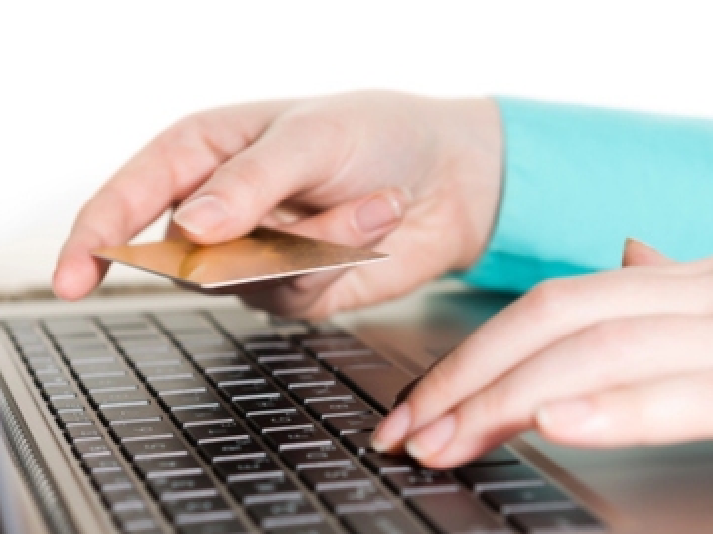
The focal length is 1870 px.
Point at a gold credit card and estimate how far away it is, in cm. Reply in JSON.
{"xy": [239, 259], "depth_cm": 57.0}
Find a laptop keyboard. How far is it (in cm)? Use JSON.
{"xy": [259, 441], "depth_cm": 49.3}
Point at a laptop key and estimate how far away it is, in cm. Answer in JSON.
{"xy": [459, 517], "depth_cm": 44.0}
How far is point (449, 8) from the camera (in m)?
0.810
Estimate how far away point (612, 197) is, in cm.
72.7
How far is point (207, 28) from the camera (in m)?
0.790
